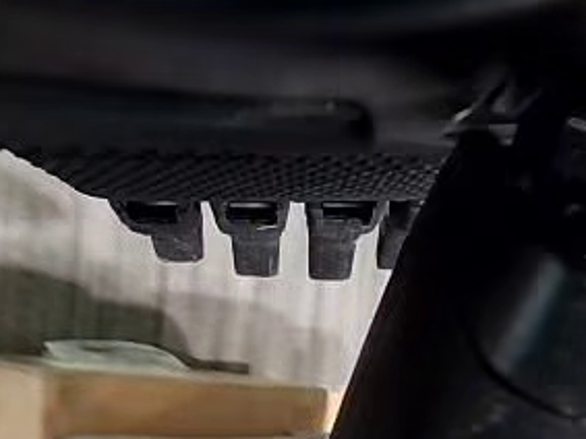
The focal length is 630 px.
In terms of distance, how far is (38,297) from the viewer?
56.9 centimetres

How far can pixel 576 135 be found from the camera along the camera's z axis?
0.189ft

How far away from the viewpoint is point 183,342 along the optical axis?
2.219 feet

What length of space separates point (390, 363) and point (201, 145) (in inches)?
1.22

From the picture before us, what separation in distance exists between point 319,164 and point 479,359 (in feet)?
0.109

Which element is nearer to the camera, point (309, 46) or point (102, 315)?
point (309, 46)

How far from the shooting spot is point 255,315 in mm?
750

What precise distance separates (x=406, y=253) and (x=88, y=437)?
16.62 inches

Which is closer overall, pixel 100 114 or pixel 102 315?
pixel 100 114

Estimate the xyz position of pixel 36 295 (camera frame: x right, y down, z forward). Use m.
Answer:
(-0.231, 0.070, 0.568)

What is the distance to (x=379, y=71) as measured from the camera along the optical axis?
0.056 meters

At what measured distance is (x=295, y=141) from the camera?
0.218ft

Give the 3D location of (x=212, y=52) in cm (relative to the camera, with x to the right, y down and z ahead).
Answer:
(-0.7, -1.4, 5.6)

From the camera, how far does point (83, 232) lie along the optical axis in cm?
60.2

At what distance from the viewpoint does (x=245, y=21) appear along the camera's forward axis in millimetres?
53

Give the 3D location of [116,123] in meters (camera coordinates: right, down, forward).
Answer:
(-0.017, -0.009, 0.064)

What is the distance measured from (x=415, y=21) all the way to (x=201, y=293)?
65.9 cm

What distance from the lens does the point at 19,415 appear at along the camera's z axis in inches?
18.67
